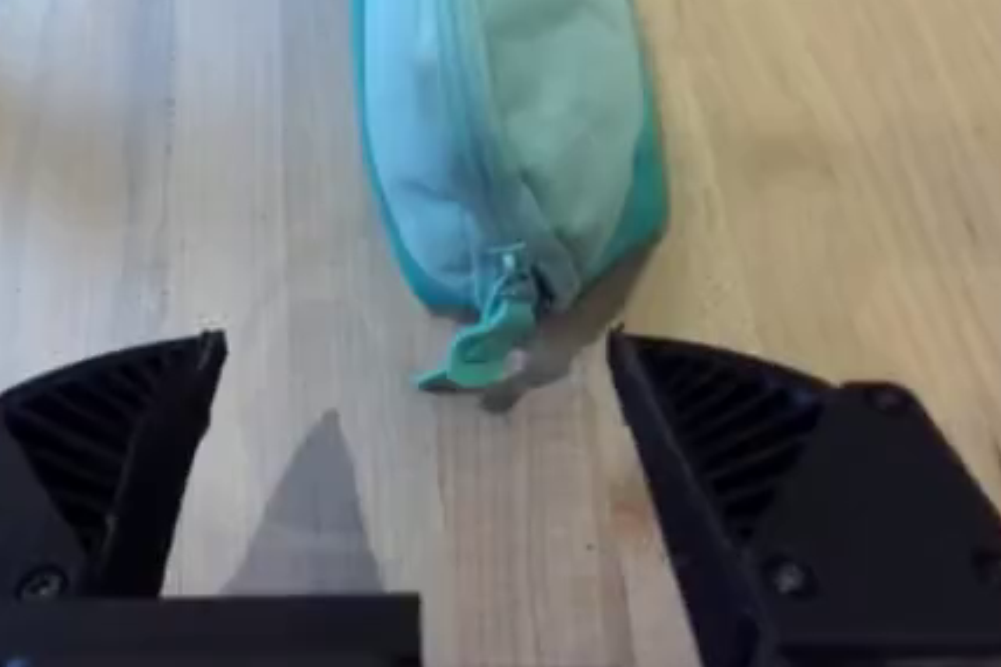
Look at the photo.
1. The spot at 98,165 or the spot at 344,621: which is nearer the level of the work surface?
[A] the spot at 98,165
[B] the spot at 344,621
A
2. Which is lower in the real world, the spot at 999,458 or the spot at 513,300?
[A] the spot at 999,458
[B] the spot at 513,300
A
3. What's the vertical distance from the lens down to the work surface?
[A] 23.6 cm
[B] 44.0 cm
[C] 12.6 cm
A
